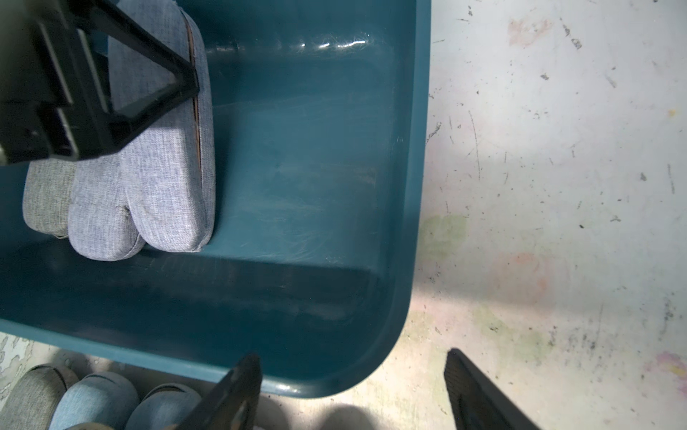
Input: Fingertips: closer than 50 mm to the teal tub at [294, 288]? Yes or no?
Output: no
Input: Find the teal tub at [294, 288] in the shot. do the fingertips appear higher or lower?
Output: lower
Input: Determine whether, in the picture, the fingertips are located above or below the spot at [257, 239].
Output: below
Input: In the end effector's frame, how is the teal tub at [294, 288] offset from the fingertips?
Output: left: 40 mm, then down: 41 mm, then forward: 83 mm
